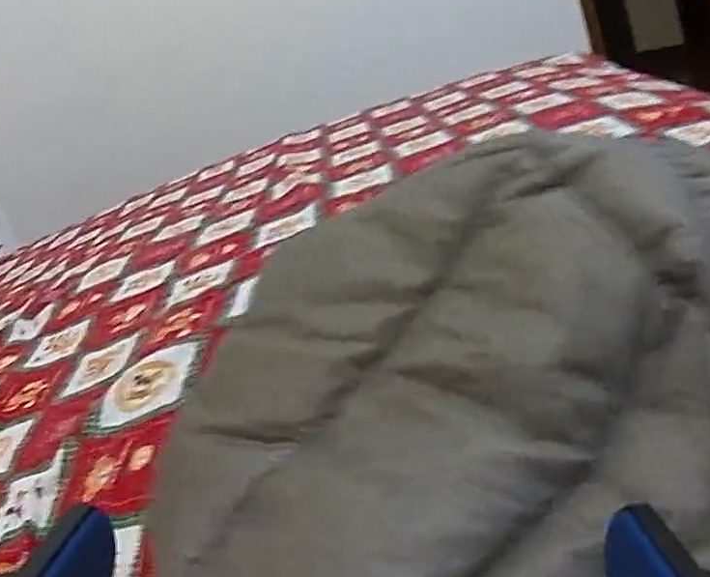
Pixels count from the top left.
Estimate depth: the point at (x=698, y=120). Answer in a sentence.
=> The picture puts the point at (x=698, y=120) at a depth of 59.0 cm.
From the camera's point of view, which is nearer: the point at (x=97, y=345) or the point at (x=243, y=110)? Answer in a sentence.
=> In the comparison between the point at (x=97, y=345) and the point at (x=243, y=110), the closer to the camera is the point at (x=97, y=345).
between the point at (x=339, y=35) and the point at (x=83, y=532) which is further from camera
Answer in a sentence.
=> Between the point at (x=83, y=532) and the point at (x=339, y=35), the one that lies farther from the camera is the point at (x=339, y=35).
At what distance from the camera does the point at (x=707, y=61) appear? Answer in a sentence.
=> The distance from the camera to the point at (x=707, y=61) is 314.4 cm.
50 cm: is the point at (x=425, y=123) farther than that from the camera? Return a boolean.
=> True
